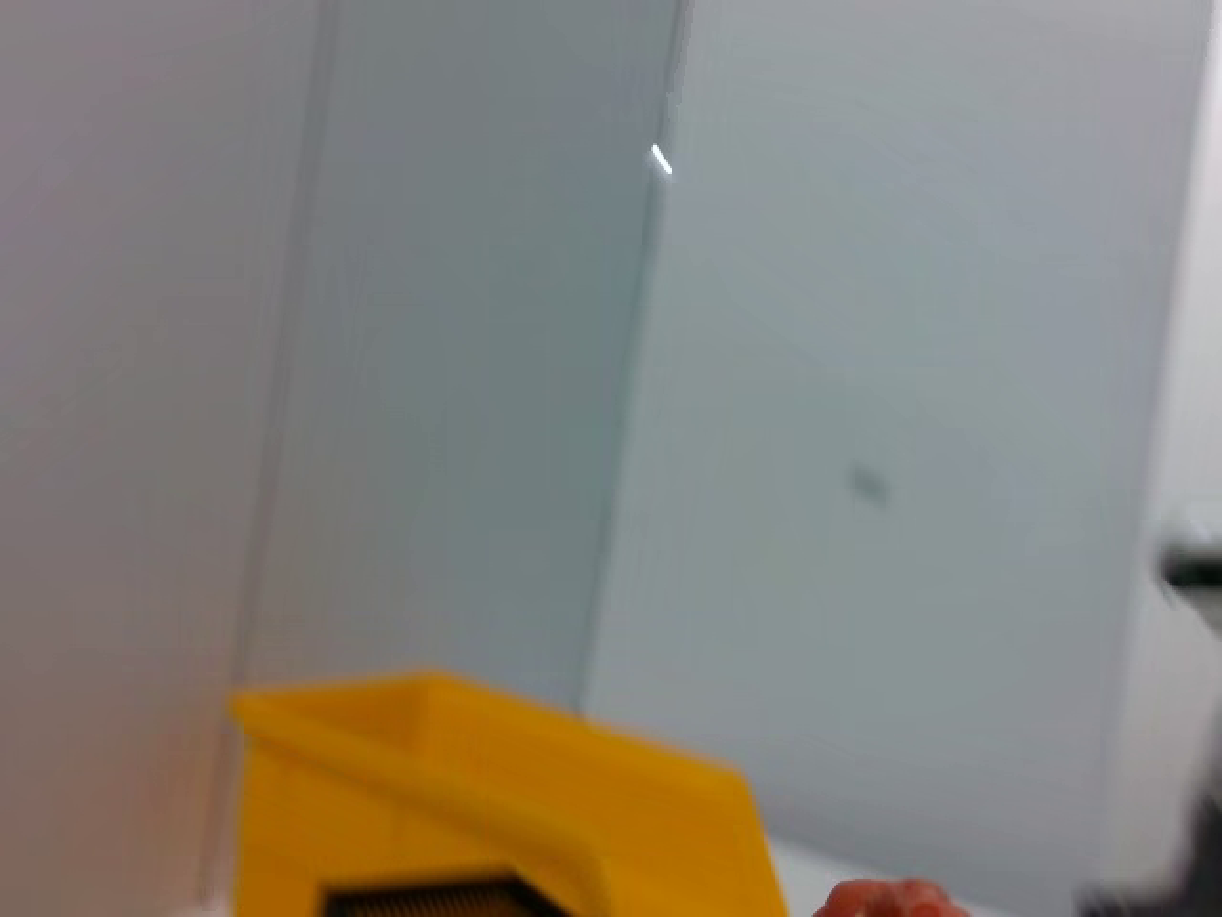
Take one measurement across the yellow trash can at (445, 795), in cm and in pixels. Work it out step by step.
True size ≈ 21.7 cm
Endpoints: (245, 795), (749, 795)
Size in pixels = 749 - 245 = 504 px
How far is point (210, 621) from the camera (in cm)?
54.9
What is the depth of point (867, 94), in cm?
90.5
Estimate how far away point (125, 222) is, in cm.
47.6
